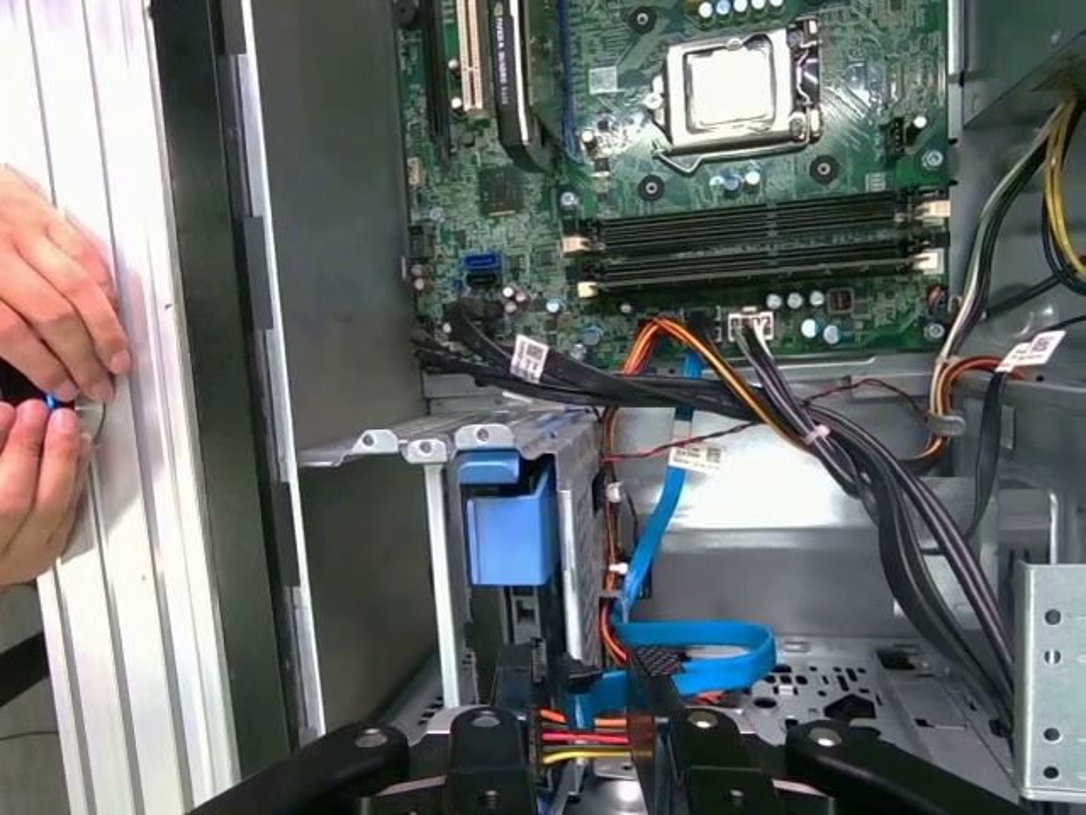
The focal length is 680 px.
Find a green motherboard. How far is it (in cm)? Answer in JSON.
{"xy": [730, 160], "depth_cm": 30.1}
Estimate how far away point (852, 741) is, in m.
0.105
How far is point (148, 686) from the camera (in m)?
0.434
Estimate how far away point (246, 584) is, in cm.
19.8
